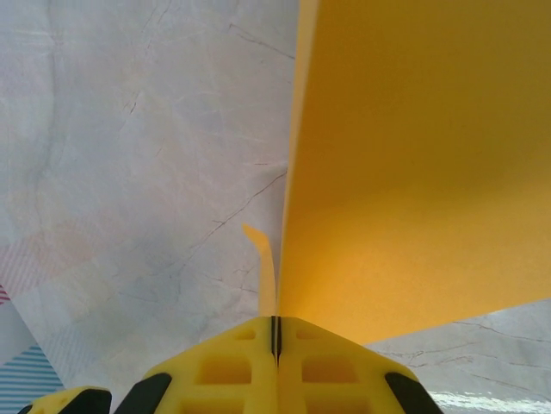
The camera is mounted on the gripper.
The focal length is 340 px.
Need depth of the surface at [59, 237] from the camera.
(A) 0.447 metres (B) 0.313 metres
(B)
Need depth of the surface at [109, 273] from the camera.
(A) 2.876 metres (B) 1.325 metres (C) 0.611 metres (D) 0.281 metres
(D)
Need depth of the surface at [284, 138] from the camera.
(A) 0.138 metres (B) 0.098 metres (C) 0.049 metres (D) 0.069 metres
(A)
